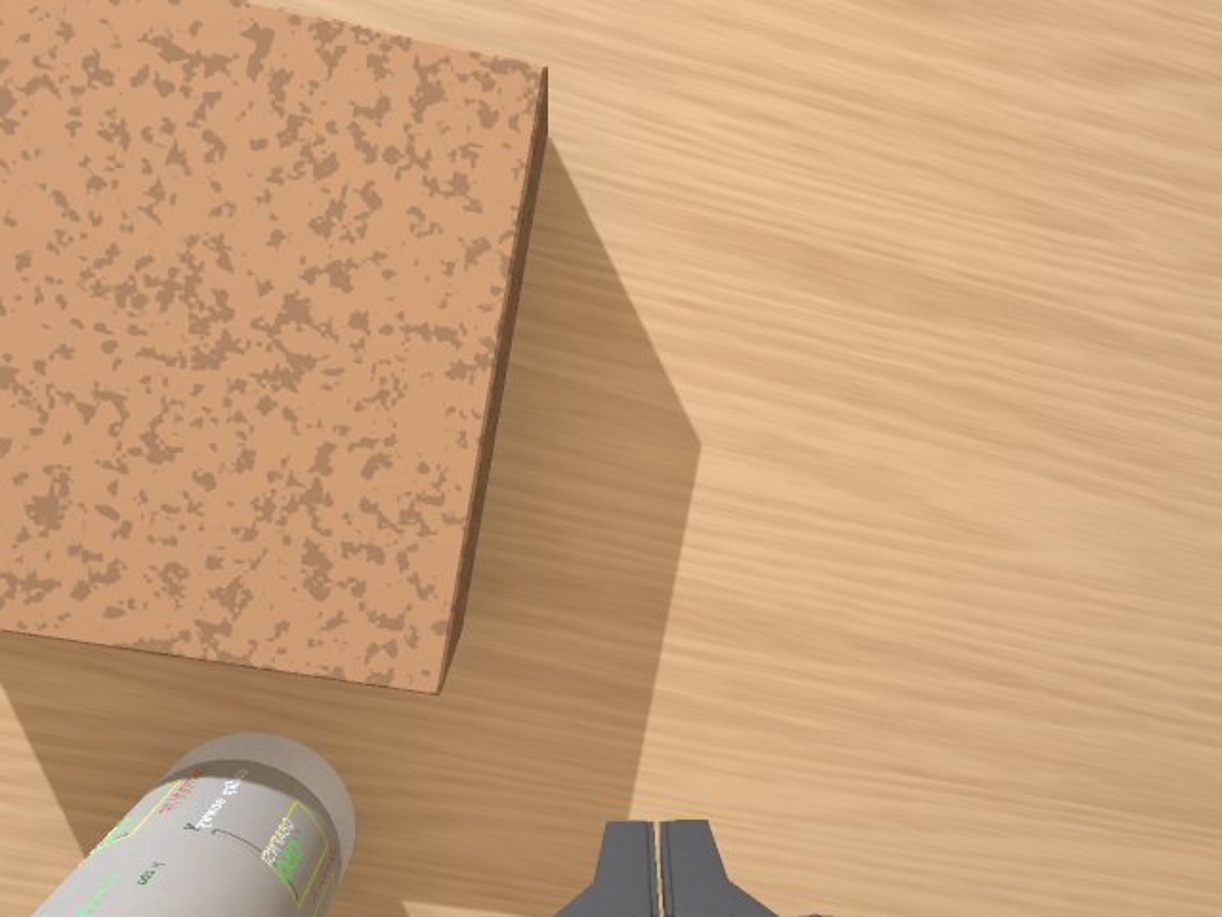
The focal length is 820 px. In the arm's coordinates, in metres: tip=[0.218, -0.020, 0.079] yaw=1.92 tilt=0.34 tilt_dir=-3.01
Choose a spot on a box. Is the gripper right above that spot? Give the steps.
Box: pixel (254, 329)
Going straight down, the gripper lands at: (617, 668)
Offset right in the image ≈ -0.072 m
Offset up in the image ≈ 0.089 m
Image right, in the arm's axes = (cos(yaw), sin(yaw)) = (cos(1.92), sin(1.92)) = (-0.342, 0.940)
Image up, in the arm's axes = (-sin(yaw), cos(yaw)) = (-0.940, -0.342)
Move = offset right · image right + offset up · image up = -0.072 · (-0.342, 0.940) + 0.089 · (-0.940, -0.342) = (-0.059, -0.098) m
New position = tip + move = (0.218, -0.020) + (-0.059, -0.098) = (0.159, -0.118) m
Distance to move = √((-0.059)² + (-0.098)²) = 0.114 m
Lined up (within 0.02 m)? 0.114 ≥ 0.02, so no
